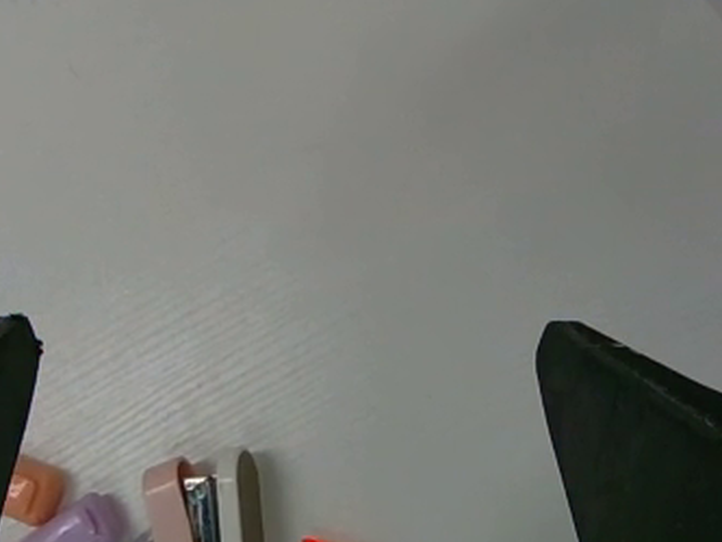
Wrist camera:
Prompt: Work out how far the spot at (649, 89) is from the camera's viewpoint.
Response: Approx. 34.6 centimeters.

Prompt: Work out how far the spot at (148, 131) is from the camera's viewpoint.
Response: Approx. 38.8 centimeters.

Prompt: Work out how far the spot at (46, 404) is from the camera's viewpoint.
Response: Approx. 36.5 centimeters.

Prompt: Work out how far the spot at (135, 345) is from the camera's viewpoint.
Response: Approx. 36.4 centimeters.

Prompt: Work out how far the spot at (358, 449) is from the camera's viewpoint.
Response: Approx. 33.6 centimeters.

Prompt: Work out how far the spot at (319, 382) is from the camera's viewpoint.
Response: Approx. 34.5 centimeters.

